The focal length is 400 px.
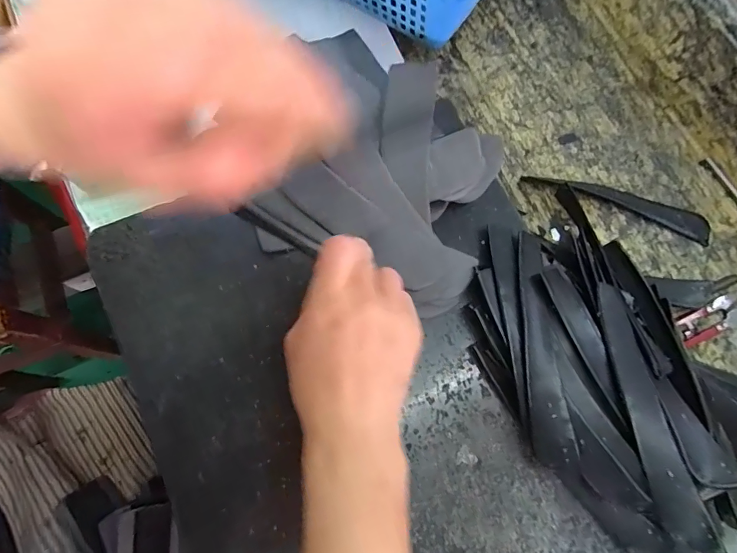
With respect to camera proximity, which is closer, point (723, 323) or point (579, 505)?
point (579, 505)

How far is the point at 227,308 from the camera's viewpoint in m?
0.284

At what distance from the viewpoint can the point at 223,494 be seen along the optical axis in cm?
25.1

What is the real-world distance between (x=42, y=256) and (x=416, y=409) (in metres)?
0.880

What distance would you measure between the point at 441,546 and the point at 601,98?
40.5 cm

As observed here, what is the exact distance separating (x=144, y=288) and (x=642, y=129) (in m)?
0.449

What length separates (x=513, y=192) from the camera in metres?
0.352

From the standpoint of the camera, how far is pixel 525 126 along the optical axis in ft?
1.213

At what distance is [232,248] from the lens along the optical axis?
0.967 ft

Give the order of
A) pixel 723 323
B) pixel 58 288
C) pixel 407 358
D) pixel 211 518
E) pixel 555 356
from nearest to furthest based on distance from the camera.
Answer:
pixel 407 358, pixel 211 518, pixel 555 356, pixel 723 323, pixel 58 288

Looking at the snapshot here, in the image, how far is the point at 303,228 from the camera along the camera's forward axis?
0.940 feet

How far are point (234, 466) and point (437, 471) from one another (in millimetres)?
130

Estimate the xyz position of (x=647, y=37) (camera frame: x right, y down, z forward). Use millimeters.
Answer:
(258, -221, 372)

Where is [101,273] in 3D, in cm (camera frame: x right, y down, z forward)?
(-18.9, -0.2, 28.5)

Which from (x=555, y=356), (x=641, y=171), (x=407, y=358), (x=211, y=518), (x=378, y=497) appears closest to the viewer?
(x=378, y=497)

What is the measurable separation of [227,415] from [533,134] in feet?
1.134

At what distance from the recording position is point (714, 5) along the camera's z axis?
0.320 m

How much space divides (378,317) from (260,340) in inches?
4.07

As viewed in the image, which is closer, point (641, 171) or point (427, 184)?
point (427, 184)

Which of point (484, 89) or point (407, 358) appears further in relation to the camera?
point (484, 89)

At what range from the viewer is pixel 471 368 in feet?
0.918

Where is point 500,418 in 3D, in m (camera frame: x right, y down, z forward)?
(0.089, 0.096, 0.272)

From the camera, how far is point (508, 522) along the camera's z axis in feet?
0.837
